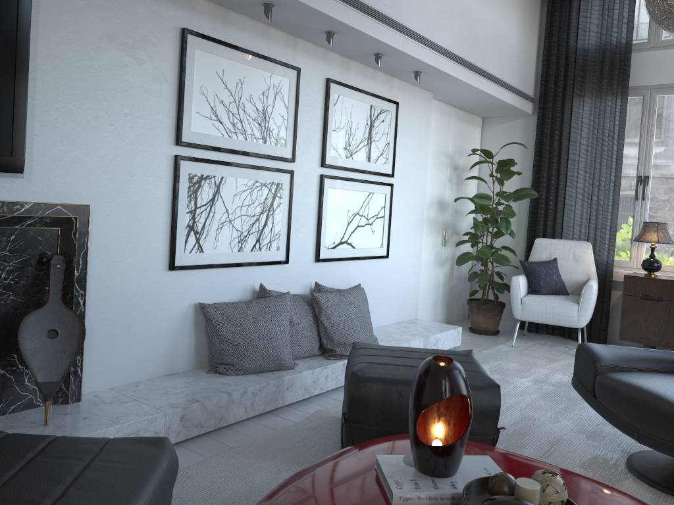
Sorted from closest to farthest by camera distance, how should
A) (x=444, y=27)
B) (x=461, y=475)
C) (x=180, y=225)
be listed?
(x=461, y=475), (x=180, y=225), (x=444, y=27)

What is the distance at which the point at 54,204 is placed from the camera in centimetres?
213

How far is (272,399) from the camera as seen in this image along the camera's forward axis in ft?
8.81

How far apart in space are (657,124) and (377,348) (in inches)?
134

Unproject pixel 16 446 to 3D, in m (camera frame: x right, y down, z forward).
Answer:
(-0.73, 0.50, 1.33)

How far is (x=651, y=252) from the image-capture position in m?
4.26

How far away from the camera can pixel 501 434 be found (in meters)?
2.59

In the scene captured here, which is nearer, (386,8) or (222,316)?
(222,316)

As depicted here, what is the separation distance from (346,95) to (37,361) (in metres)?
2.28

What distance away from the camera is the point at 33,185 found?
2138 millimetres

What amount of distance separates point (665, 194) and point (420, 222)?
1.93 m

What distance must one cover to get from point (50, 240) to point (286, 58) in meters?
1.59

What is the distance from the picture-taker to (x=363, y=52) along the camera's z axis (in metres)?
3.44

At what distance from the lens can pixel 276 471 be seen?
6.91ft

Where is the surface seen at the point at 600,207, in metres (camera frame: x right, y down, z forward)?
(2.13, -0.18, 4.72)

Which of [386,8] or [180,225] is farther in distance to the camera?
[386,8]

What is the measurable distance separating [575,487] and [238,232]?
1.94 meters

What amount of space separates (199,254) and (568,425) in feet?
6.32

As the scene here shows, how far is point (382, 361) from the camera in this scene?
2.28 m

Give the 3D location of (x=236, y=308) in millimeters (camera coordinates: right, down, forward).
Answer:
(-486, 383, 2824)

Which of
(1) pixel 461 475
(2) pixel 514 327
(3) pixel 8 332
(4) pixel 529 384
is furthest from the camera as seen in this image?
(2) pixel 514 327

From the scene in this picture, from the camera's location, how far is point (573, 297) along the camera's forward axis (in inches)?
175
